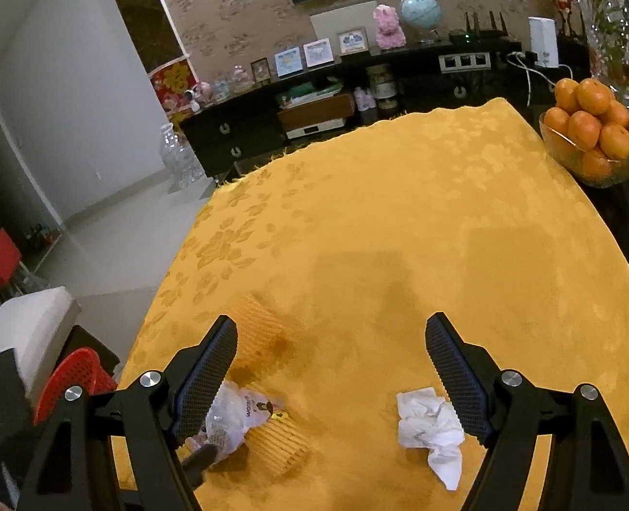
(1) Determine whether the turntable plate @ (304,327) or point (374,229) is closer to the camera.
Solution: no turntable plate visible
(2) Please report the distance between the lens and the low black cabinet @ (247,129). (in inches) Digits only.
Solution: 53.2
